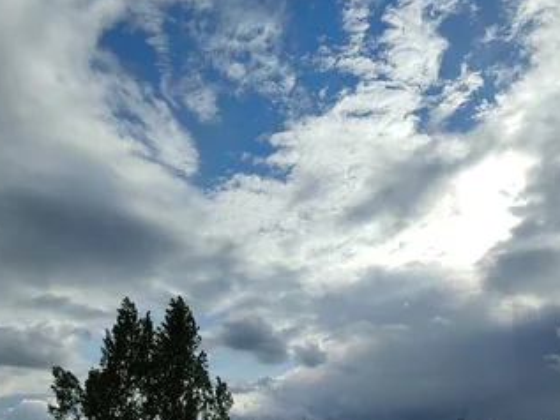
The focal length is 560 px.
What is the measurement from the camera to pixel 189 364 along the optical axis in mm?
26179

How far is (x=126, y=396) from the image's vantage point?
83.5ft

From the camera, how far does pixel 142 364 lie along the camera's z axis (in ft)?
85.7

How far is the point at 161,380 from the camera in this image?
2575 cm

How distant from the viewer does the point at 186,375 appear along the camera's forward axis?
2590 cm
